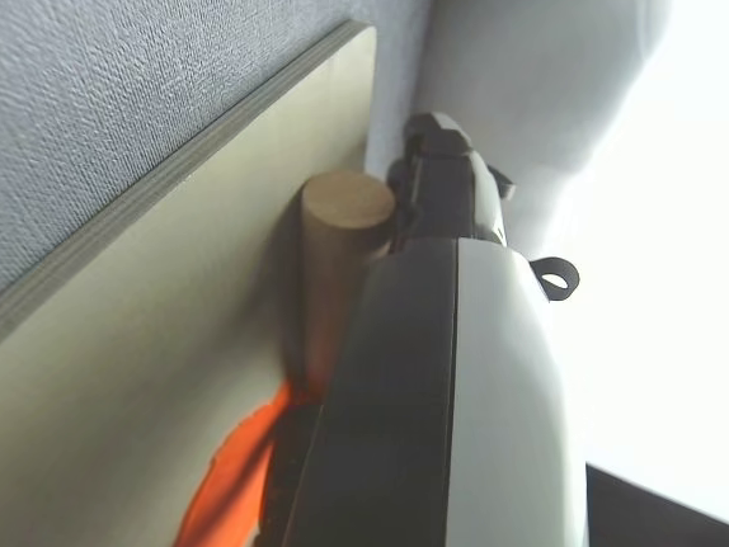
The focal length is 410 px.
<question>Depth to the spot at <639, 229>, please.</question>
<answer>I'd estimate 9.7 inches.</answer>
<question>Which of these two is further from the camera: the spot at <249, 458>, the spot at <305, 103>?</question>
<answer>That's the spot at <249, 458>.</answer>
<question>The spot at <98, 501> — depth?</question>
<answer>It's roughly 3.1 inches from the lens.</answer>
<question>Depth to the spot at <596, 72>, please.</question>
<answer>It's roughly 7.1 inches from the lens.</answer>
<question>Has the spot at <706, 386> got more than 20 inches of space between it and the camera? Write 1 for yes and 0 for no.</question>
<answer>0</answer>
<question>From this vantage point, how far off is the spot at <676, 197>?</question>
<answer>Around 8.8 inches.</answer>
